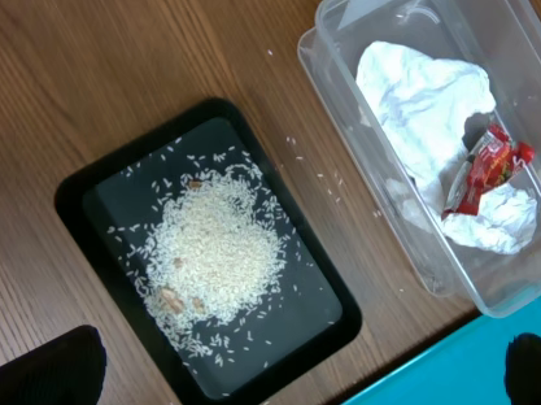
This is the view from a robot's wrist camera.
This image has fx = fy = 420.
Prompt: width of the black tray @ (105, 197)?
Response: 0.200 meters.

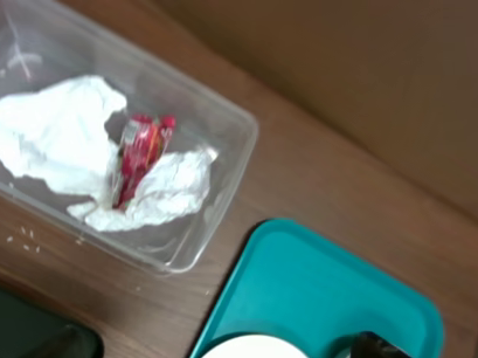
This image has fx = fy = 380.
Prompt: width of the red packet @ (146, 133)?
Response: 0.040 meters.

